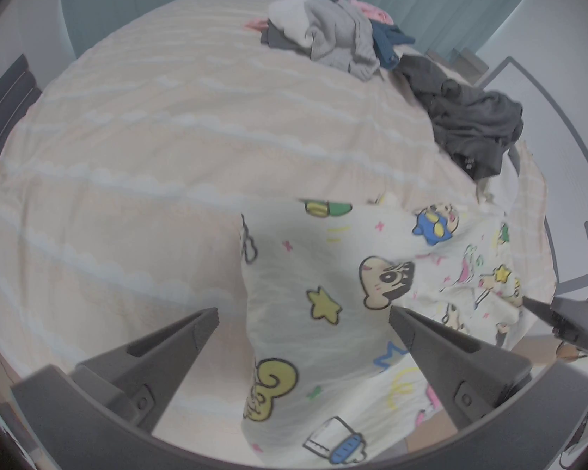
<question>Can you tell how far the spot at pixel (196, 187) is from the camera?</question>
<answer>5.4 in.</answer>
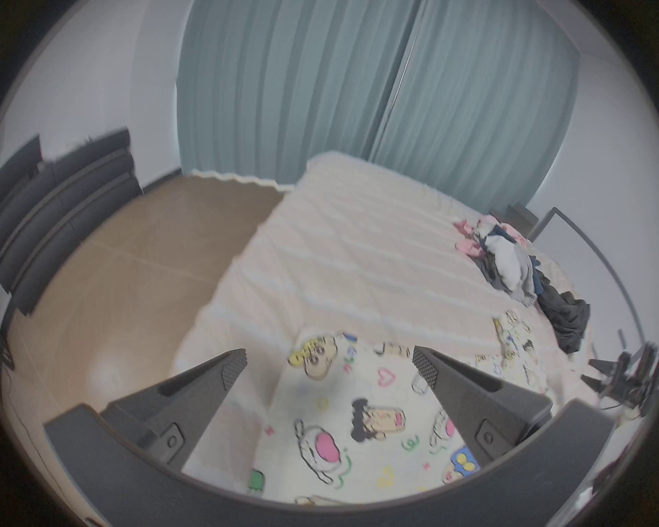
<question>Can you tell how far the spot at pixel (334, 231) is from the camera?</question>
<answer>14.0 in.</answer>
